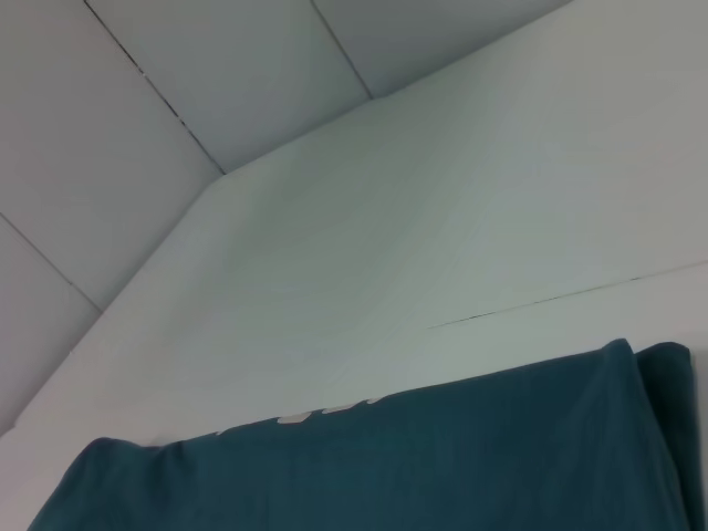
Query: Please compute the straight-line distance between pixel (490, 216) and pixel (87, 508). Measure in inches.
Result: 16.7
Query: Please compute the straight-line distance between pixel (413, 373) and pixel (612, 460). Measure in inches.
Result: 6.7
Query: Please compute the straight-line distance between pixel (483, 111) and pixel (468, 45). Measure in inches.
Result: 9.4
